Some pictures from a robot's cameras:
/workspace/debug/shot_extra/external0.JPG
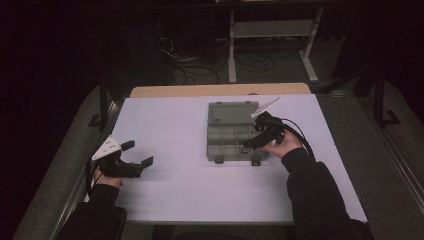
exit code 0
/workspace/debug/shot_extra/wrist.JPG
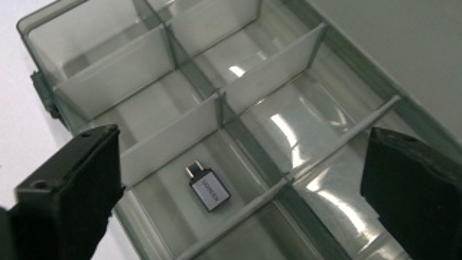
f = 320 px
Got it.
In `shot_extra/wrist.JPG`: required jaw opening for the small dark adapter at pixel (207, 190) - 1.3 cm
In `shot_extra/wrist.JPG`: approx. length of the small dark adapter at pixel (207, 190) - 2.6 cm
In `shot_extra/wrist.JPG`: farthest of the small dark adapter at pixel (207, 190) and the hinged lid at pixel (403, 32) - the hinged lid
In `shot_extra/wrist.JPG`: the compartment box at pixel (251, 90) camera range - 16.3 cm
